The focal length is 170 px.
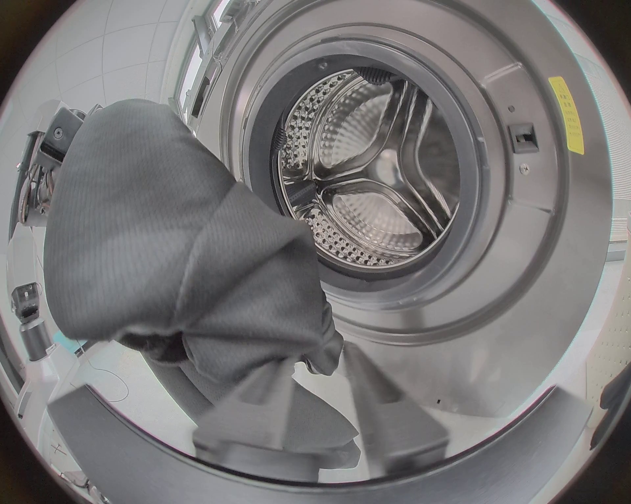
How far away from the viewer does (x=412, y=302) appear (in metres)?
0.17

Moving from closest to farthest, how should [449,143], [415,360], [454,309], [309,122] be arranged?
1. [454,309]
2. [415,360]
3. [449,143]
4. [309,122]

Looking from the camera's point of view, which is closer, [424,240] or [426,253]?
[426,253]

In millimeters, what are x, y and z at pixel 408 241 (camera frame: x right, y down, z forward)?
(254, -27, 437)

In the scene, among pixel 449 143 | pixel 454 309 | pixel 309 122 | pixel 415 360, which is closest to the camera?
pixel 454 309

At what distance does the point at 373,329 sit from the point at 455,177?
14.56 inches

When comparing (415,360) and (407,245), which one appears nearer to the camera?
(415,360)

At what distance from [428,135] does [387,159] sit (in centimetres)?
11.1

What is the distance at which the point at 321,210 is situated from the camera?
1.809ft

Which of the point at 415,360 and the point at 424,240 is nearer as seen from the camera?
the point at 415,360

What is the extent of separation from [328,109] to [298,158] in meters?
0.17

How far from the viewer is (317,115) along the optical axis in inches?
15.82

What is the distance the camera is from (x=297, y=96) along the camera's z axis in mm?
198

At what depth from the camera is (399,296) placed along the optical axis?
183mm

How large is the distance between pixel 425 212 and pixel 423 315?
303 millimetres

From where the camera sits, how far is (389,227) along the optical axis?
450 mm

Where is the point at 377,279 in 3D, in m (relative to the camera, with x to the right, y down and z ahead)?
(0.097, 0.044, 0.261)

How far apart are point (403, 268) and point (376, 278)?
46 mm

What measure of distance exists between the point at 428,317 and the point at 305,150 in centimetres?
51.7

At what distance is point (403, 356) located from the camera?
217 mm

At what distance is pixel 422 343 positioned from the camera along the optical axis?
183 mm

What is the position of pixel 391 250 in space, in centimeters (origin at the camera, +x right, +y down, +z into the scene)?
(21.4, -0.3, 46.5)

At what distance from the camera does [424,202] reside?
0.36 meters
